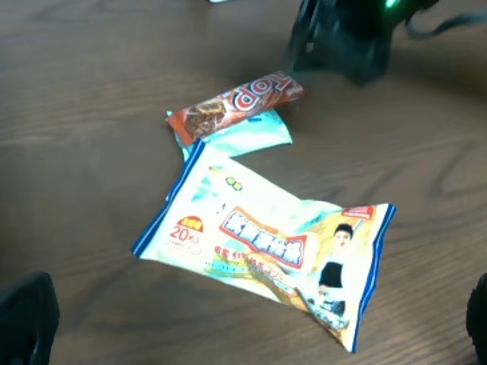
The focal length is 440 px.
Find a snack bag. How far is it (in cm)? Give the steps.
Pixel: (290, 248)
Edges: (172, 190), (375, 280)
Size in pixels = √((375 − 172)² + (280 − 190)²) = 222 px
True size ≈ 21.3 cm
Depth = focal length × true size ÷ size in pixels = 440 × 21.3 ÷ 222 = 42.2 cm
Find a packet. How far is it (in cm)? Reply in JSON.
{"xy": [275, 89], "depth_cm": 55.8}
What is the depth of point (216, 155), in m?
0.455
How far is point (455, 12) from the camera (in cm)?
71.2
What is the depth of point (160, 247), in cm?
41.9
